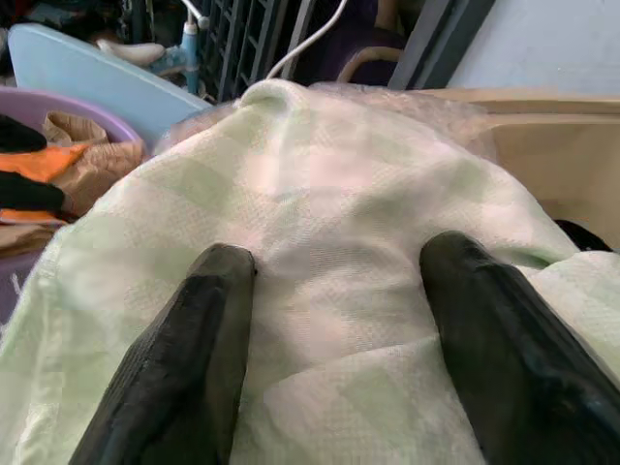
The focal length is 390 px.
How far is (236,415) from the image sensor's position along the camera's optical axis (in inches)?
3.06

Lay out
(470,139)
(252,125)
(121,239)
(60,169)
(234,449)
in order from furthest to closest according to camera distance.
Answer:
1. (60,169)
2. (470,139)
3. (252,125)
4. (121,239)
5. (234,449)

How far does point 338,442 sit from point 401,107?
0.121m

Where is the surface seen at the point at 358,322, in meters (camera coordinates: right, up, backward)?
(0.011, -0.022, -0.091)

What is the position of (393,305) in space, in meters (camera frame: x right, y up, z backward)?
(0.020, -0.019, -0.094)

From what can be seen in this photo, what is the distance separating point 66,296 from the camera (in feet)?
0.311

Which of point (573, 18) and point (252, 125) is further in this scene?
point (573, 18)

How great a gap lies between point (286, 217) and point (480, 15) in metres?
0.643

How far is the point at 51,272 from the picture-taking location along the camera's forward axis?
0.097 meters

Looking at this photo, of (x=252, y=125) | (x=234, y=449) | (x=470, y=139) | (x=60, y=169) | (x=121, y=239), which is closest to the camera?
(x=234, y=449)

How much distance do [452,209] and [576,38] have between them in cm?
55.0

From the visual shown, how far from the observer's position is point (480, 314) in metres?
0.072

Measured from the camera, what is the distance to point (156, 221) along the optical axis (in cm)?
10.5

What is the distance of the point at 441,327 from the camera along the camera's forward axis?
0.089 m

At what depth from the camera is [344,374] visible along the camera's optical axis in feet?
0.258

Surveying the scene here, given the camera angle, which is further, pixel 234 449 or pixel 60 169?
pixel 60 169

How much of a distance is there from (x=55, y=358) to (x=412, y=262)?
89 millimetres

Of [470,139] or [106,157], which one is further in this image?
[106,157]

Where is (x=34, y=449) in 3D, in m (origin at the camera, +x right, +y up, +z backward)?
(-0.057, -0.046, -0.081)

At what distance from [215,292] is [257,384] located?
2.6cm

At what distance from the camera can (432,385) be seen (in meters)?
0.081

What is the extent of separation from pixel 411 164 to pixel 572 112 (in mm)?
183

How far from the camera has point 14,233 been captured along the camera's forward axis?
351 millimetres
